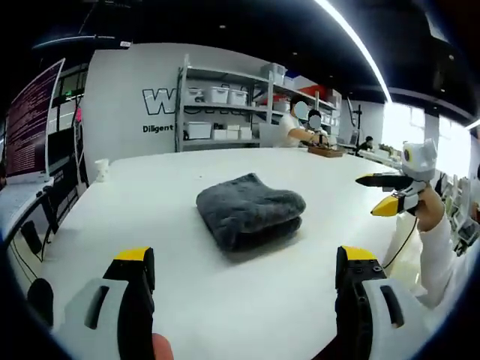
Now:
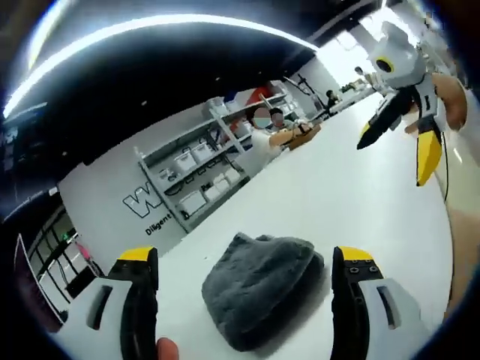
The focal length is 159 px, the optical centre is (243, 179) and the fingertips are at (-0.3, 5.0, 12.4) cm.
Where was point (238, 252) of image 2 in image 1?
[248, 184]
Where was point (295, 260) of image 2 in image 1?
[294, 207]
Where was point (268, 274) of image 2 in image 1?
[276, 203]
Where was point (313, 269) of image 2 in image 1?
[294, 223]
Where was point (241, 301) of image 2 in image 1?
[253, 208]
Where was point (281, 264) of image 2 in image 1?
[286, 203]
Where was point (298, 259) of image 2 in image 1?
[296, 208]
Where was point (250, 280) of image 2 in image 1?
[260, 201]
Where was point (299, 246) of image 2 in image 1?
[300, 201]
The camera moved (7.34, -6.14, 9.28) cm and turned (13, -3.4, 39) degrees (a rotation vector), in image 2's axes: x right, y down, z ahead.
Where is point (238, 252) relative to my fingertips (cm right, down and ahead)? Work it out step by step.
In image 1: (248, 184)
Lens distortion: too large to triangulate
Estimated depth ≈ 26.8 cm
Right of the camera ≈ -0.8 cm
Down from the camera ≈ 13.2 cm
Offset = (right, down, depth) - fingertips = (-0.8, 13.2, 26.8) - (-0.3, 5.0, 12.4) = (-0.5, 8.2, 14.4) cm
Would the fingertips close on that exact spot? no
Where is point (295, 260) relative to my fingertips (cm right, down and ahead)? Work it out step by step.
In image 1: (294, 207)
Lens distortion: too large to triangulate
Estimated depth ≈ 15.2 cm
Right of the camera ≈ 5.8 cm
Down from the camera ≈ 8.9 cm
Offset = (right, down, depth) - fingertips = (5.8, 8.9, 15.2) - (-0.3, 5.0, 12.4) = (6.1, 3.9, 2.8) cm
Would the fingertips close on that exact spot? no
